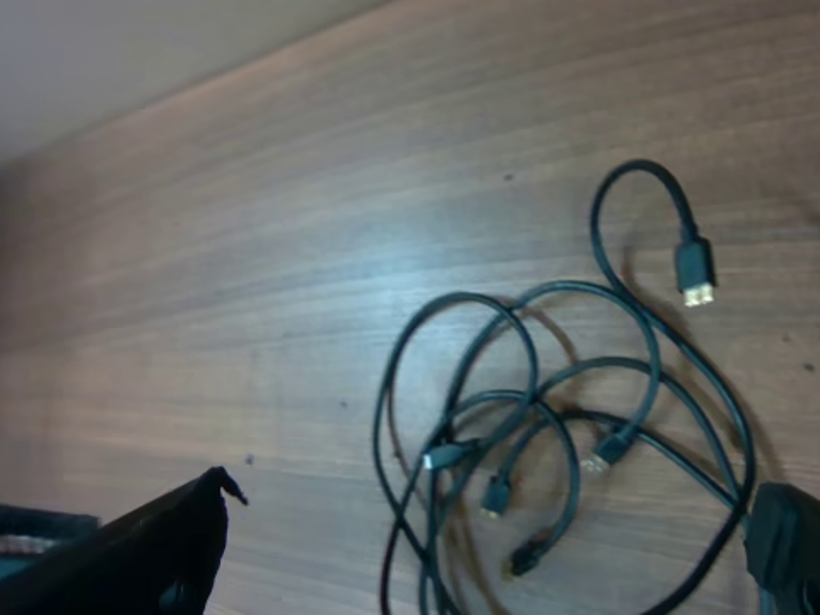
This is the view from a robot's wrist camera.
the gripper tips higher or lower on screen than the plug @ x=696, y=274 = lower
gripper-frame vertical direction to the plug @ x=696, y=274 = down
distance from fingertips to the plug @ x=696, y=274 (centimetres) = 24
